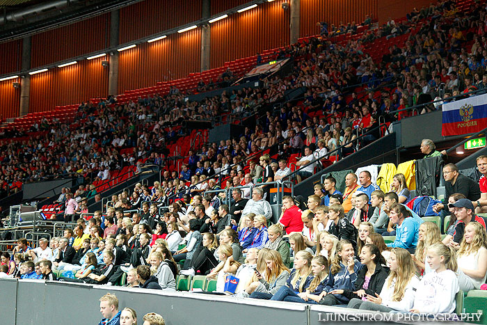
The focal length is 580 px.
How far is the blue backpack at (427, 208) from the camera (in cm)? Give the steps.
Opposite edges: (413, 202), (441, 202)
True size ≈ 34.5 cm
Size in the image = 441 - 413 = 28 px
Distance from the camera = focal length * true size / size in the image = 580 * 34.5 / 28 = 714.6 cm
